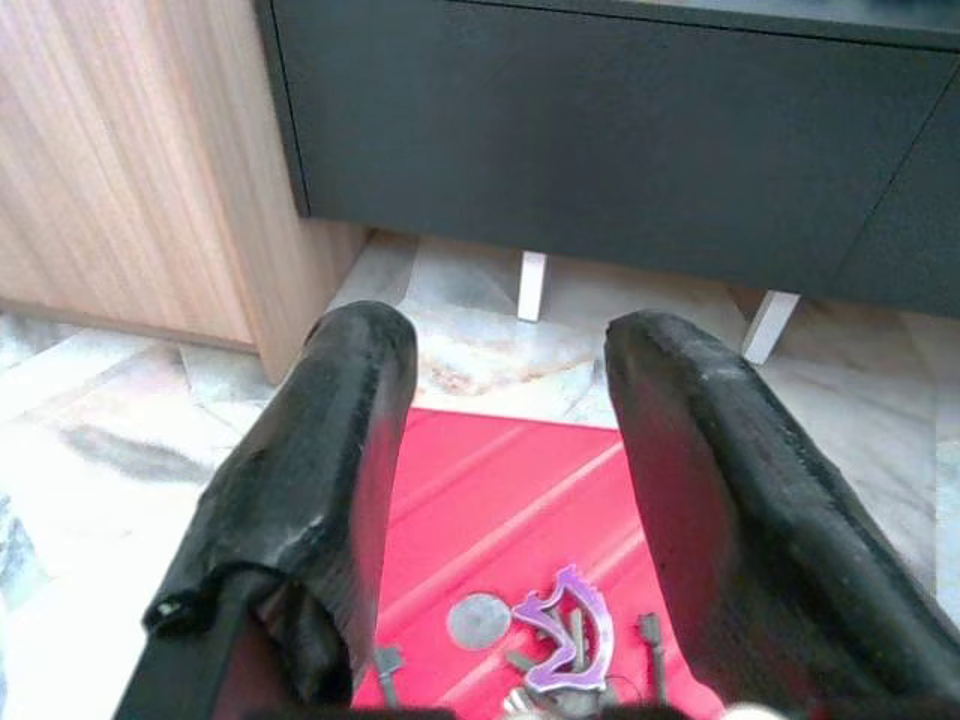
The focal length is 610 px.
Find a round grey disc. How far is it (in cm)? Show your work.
Location: (477, 621)
Opposite edges: (454, 638), (505, 604)
Apparent span = sqrt((505 - 454)**2 + (638 - 604)**2) = 61 px
Real span ~ 3.0 cm
Distance from the camera = focal length * real span / apparent span = 610 * 3.0 / 61 = 30.0 cm
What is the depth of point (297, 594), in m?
0.064
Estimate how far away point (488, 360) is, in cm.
106.9
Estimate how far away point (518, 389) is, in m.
1.022
